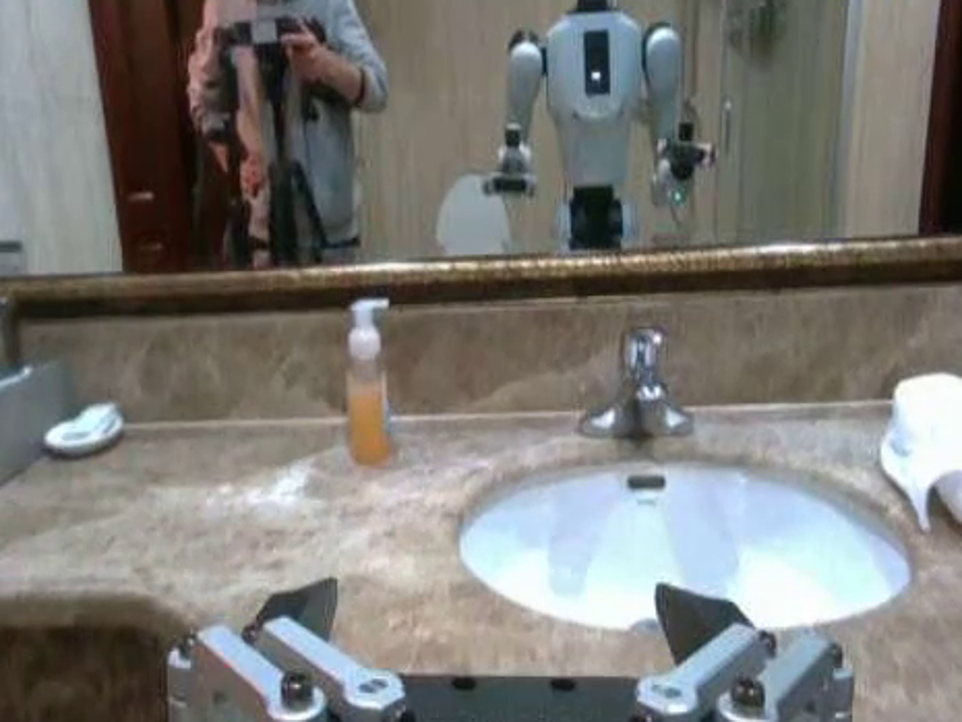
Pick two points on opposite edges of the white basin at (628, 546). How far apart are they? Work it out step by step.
Actual size ≈ 39.6 cm
Edges: (460, 550), (896, 540)
Size in the image = √((896 − 460)² + (550 − 540)²) = 436 px
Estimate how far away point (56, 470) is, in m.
0.79
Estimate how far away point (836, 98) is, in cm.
210.6
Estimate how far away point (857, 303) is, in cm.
79.7
